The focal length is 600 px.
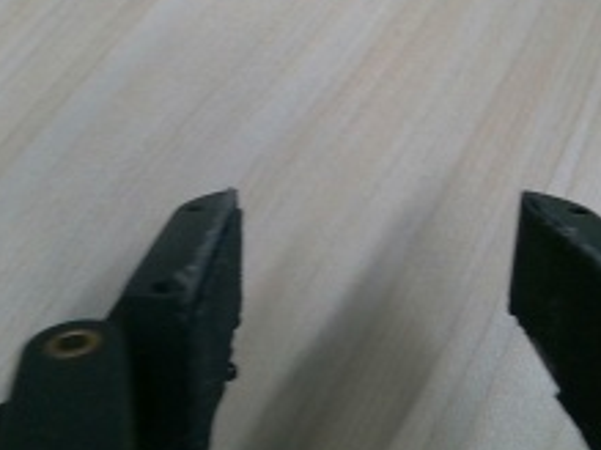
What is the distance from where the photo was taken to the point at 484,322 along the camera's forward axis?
13.0cm

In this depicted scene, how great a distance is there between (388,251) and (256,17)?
0.067 meters

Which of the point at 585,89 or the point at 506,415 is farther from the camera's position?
the point at 585,89

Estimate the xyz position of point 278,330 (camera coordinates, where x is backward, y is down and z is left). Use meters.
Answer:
(-0.125, 0.022, 0.004)

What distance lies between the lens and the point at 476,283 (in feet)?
0.434

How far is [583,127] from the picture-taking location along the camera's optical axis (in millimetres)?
147

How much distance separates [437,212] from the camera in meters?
0.136

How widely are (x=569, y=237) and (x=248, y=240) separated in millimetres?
71

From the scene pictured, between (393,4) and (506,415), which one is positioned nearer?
(506,415)

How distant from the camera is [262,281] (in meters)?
0.128

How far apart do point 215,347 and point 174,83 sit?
0.079 metres

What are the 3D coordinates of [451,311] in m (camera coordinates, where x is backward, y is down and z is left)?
(-0.130, 0.019, -0.033)

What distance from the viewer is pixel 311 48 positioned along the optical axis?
146 millimetres

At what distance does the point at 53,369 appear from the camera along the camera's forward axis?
0.063m

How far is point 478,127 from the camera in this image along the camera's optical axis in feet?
0.472

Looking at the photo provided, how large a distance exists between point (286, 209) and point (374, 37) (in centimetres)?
5.2

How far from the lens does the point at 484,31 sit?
0.153 m

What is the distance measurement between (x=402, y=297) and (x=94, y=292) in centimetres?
6.4

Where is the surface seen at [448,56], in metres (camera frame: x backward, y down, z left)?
(-0.149, -0.043, -0.038)

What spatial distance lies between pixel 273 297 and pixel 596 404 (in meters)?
0.069
